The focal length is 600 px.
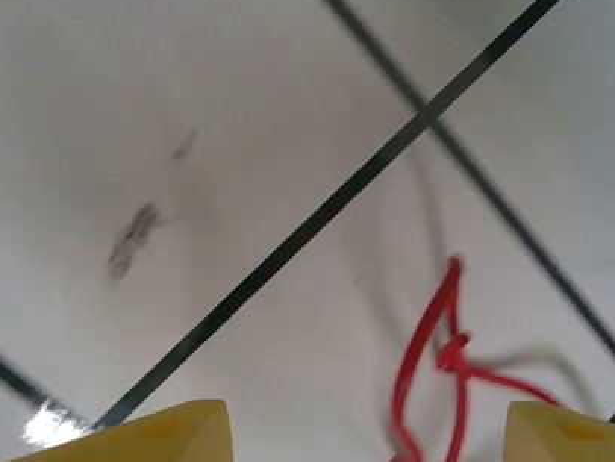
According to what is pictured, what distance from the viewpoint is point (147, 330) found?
12.9 centimetres

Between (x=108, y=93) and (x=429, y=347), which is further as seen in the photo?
(x=429, y=347)

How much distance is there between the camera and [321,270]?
0.440 feet

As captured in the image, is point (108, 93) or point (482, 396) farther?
point (482, 396)

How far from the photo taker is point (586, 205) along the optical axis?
0.144 meters

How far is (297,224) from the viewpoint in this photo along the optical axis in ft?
0.430

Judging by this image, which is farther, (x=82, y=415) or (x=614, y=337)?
(x=614, y=337)

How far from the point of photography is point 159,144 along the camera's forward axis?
12.3 centimetres

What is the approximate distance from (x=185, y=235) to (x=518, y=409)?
74 mm

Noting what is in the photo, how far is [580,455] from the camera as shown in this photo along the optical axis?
71mm

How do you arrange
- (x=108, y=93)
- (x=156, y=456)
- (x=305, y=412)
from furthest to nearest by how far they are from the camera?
1. (x=305, y=412)
2. (x=108, y=93)
3. (x=156, y=456)

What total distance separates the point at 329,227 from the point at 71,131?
0.055m

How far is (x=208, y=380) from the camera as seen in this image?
0.134 metres

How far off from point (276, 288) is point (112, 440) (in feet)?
0.188

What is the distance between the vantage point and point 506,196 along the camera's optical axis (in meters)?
0.140

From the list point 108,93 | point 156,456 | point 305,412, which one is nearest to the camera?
point 156,456

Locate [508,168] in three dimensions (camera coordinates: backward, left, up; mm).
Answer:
(-138, -48, 15)

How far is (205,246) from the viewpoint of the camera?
128mm

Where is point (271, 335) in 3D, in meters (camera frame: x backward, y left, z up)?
(-0.135, 0.008, -0.023)

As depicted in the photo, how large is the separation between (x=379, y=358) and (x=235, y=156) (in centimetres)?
5.7

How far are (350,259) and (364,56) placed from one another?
0.146ft

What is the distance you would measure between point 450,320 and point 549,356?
0.101 feet

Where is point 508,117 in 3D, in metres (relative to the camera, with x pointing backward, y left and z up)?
(-0.136, -0.047, 0.027)
